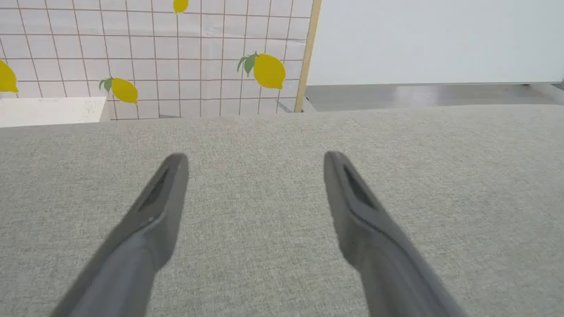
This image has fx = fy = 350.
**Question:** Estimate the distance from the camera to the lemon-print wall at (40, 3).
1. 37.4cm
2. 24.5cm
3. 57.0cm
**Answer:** 3.

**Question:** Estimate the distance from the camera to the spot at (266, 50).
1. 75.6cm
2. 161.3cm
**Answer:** 1.

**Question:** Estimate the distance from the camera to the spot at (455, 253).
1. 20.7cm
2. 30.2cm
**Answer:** 1.

